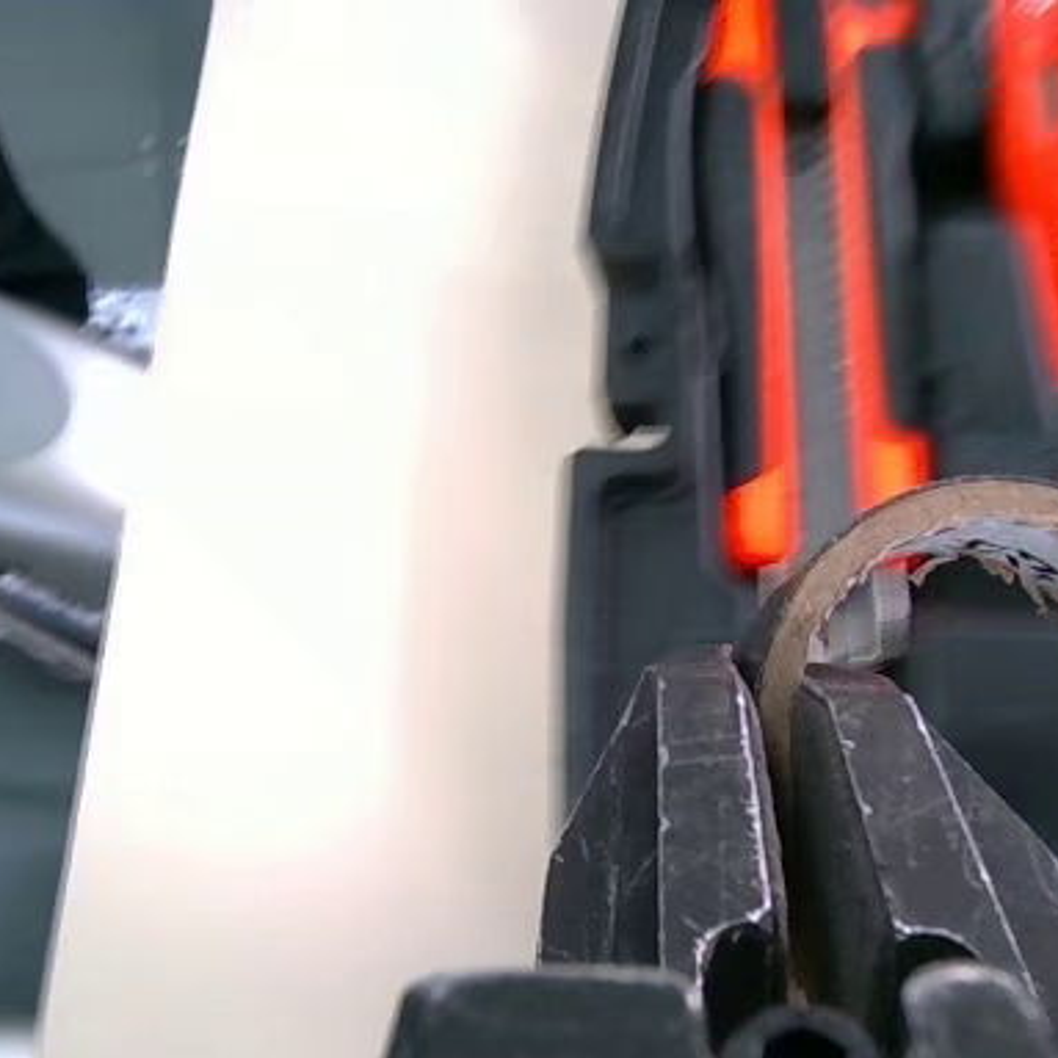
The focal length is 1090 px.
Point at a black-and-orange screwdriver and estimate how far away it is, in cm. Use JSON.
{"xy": [810, 81], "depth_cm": 18.9}
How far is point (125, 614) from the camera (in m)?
0.169
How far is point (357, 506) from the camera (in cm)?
17.5
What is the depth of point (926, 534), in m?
0.101
